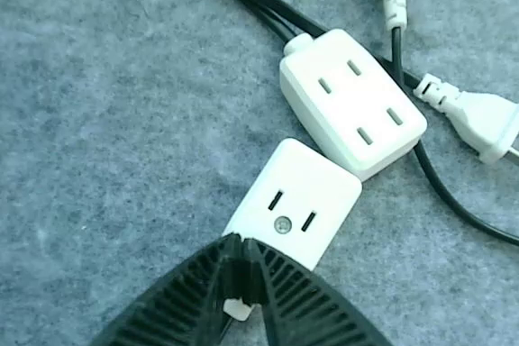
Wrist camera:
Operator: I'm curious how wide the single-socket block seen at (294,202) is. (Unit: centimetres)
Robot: 2.7
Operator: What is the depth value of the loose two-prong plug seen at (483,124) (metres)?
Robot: 0.141
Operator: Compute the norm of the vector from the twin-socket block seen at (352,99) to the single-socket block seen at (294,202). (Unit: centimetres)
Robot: 3.9
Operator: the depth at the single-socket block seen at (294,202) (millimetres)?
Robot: 116
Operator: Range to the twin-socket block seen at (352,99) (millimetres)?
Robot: 128
